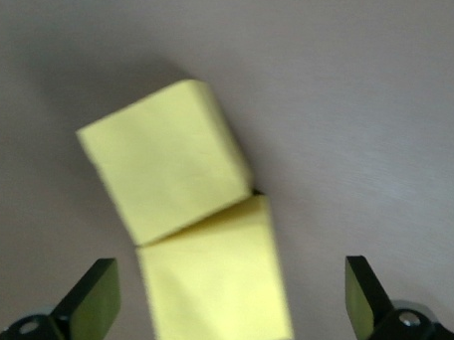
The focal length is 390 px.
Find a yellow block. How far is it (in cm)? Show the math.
Position in the image: (212, 276)
Edges: (149, 295), (278, 267)
Span in pixels = √((278 − 149)² + (295 − 267)²) = 132 px
True span ≈ 6.2 cm
Distance = focal length × true span / span in pixels = 390 × 6.2 / 132 = 18.3 cm
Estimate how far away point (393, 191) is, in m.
0.241
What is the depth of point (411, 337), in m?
0.097
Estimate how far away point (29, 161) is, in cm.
23.5
